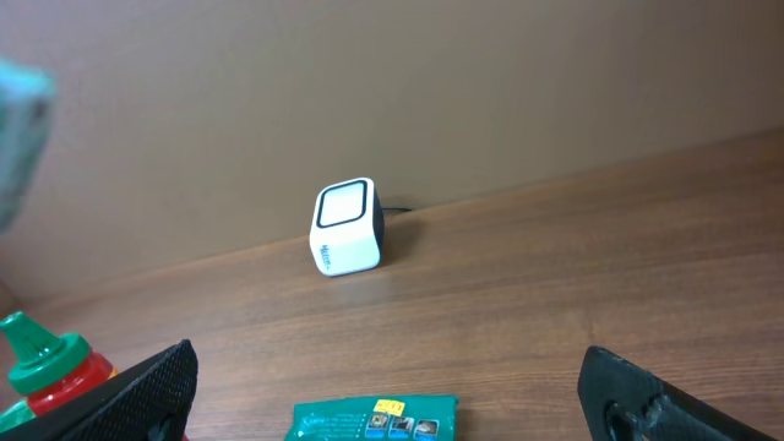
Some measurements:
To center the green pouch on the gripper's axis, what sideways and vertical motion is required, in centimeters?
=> left by 0.3 and down by 17.2
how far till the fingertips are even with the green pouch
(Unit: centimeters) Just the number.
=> 12.5
